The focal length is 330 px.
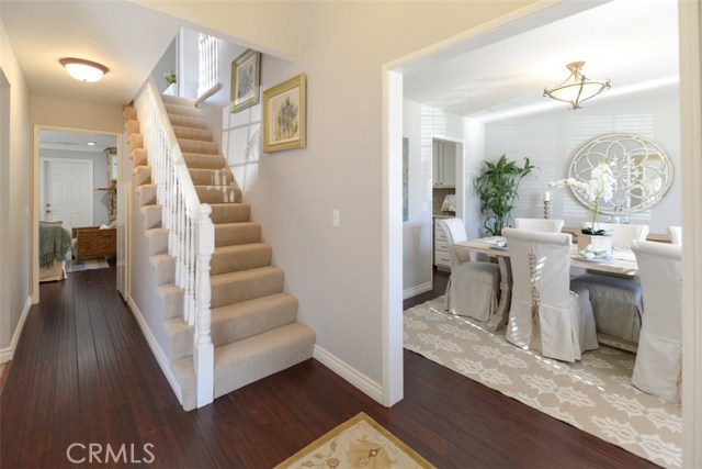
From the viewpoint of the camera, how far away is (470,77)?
3500 millimetres

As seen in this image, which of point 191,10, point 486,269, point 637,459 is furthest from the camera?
point 486,269

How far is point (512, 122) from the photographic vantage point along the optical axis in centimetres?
534

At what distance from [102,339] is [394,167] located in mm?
2955

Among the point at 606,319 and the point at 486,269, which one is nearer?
the point at 606,319

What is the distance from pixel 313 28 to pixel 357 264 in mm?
1798

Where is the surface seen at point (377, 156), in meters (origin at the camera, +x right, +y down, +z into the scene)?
(0.16, -0.47, 2.01)

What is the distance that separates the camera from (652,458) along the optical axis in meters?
1.61

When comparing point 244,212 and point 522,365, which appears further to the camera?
point 244,212

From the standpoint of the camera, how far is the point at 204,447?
1.69 m

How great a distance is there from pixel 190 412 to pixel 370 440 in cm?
108

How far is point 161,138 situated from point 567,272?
350cm

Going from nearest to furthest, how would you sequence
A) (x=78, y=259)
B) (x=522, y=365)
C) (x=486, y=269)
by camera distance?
(x=522, y=365) < (x=486, y=269) < (x=78, y=259)

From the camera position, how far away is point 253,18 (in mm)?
2375

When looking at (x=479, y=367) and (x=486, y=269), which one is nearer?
(x=479, y=367)

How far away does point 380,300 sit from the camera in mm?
2082

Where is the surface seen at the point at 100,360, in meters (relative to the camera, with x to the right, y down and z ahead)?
(-1.94, 0.97, 2.55)

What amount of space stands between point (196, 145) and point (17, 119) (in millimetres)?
1603

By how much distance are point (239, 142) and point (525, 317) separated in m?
3.39

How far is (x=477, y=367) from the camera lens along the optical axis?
8.07 feet

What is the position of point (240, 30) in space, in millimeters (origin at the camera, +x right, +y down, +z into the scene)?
(-774, -1432, 2318)

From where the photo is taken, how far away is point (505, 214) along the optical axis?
5383mm

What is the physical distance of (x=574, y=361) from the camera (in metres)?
2.50
